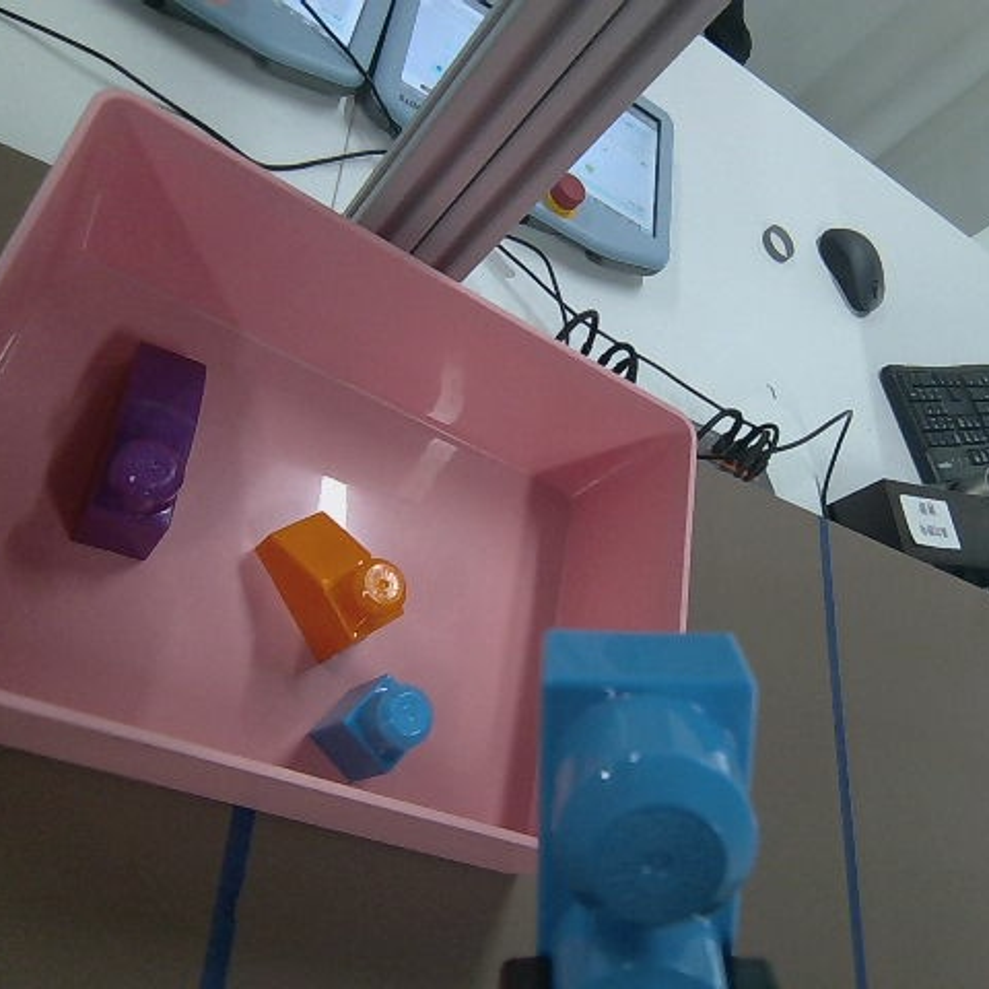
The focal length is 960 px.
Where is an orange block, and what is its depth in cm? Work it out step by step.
Position in the image: (343, 592)
Endpoints: (287, 603), (372, 555)
Size in pixels = sqrt((372 - 287)**2 + (603 - 555)**2) = 98 px
Physical size ~ 4.5 cm
Depth = focal length * physical size / size in pixels = 960 * 4.5 / 98 = 44.1 cm
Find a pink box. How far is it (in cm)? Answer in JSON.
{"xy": [378, 400], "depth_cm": 52.7}
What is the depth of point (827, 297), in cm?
110.2
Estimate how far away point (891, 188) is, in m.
1.326
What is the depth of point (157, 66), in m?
0.664
